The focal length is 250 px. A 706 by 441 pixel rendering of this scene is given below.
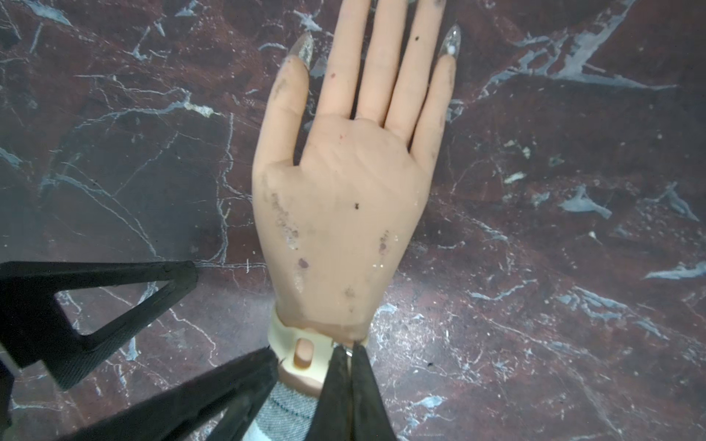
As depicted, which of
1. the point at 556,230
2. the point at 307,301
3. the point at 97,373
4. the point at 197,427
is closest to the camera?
the point at 197,427

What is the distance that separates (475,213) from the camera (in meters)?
0.145

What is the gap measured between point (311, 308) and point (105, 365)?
0.201m

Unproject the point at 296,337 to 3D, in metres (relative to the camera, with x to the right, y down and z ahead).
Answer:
(-0.024, 0.053, 0.116)

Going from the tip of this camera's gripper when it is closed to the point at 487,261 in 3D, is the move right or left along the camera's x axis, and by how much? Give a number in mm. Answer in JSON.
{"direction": "right", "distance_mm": 82}

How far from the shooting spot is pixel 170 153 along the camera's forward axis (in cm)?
16.7

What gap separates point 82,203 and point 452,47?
26.6cm

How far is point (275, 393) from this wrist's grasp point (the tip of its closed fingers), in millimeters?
48

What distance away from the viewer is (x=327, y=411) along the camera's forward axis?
0.212ft

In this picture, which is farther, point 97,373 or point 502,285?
point 97,373

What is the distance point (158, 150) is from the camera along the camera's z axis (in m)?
0.168

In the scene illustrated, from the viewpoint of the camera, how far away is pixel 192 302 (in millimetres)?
177

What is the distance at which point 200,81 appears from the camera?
0.159 meters

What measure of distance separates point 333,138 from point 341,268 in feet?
0.193

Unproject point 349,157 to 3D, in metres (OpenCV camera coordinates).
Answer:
(0.001, -0.027, 0.120)

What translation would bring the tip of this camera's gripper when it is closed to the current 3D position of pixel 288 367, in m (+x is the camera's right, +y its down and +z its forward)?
(-0.028, 0.015, 0.020)

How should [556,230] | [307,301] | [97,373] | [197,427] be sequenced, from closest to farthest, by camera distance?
[197,427] → [307,301] → [556,230] → [97,373]

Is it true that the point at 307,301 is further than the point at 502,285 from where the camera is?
No

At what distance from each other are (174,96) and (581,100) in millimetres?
241

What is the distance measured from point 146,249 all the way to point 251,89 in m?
0.129

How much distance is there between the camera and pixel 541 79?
0.437 feet

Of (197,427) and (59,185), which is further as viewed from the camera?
(59,185)

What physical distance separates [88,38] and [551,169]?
0.992 ft

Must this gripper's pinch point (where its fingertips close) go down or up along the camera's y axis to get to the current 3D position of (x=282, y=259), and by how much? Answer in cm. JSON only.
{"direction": "up", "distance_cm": 3.2}

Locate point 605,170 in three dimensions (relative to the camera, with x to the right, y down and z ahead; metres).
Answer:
(0.140, -0.023, 0.134)

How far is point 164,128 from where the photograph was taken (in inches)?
6.53

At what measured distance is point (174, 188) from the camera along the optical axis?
169mm
